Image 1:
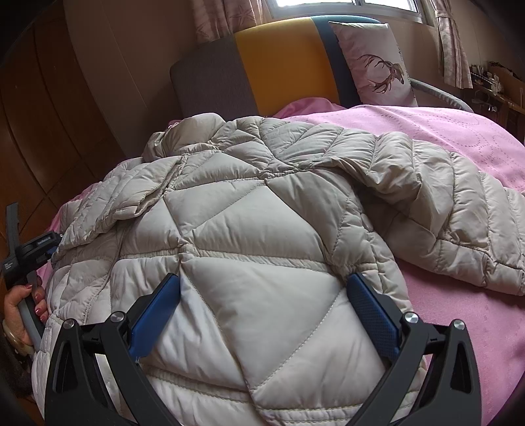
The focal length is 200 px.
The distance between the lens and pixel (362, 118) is 0.27 metres.
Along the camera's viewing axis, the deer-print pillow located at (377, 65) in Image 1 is 0.53 metres out.
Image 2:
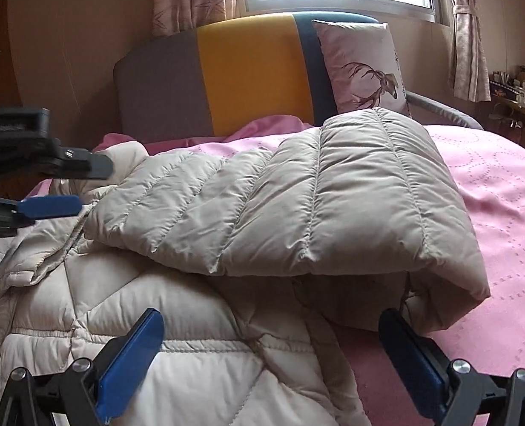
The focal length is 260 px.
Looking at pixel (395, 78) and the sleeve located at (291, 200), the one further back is pixel (395, 78).
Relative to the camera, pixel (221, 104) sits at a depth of 0.91 metres.
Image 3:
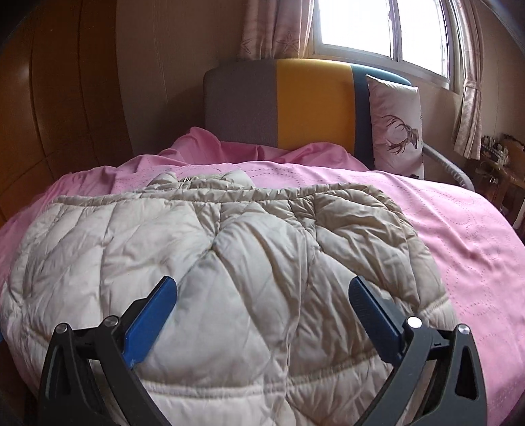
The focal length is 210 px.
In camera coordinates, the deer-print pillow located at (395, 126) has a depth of 0.74 metres.
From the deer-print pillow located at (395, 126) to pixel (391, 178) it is 0.57 metres.
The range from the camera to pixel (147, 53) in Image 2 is 0.84 metres.
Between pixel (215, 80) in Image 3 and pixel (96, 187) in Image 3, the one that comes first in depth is pixel (96, 187) in Image 3.
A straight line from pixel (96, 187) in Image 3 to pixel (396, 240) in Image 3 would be 0.65 metres long.
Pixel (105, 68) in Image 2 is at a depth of 1.01 metres.
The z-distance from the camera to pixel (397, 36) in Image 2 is 1.01 metres.
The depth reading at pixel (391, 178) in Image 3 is 0.39 metres.
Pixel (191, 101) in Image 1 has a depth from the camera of 0.83 metres.
